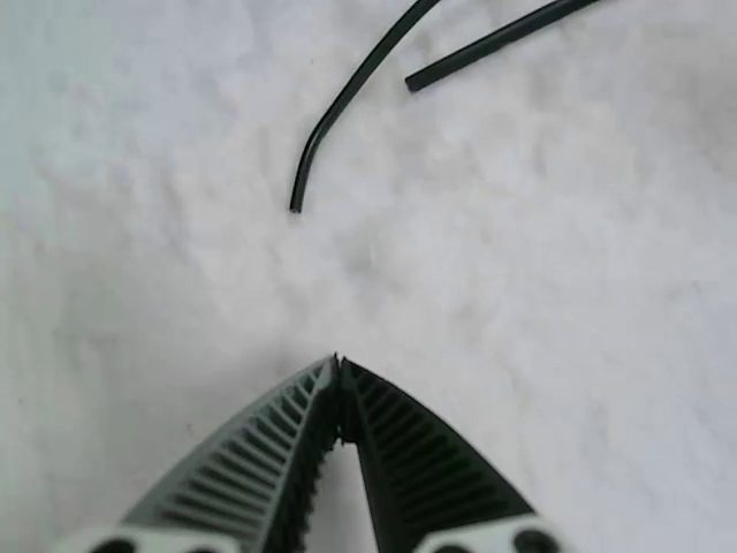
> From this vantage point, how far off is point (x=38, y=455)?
15.2 cm
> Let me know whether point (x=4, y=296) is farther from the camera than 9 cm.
yes
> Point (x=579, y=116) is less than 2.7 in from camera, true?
no
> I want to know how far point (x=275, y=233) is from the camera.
14.7 cm
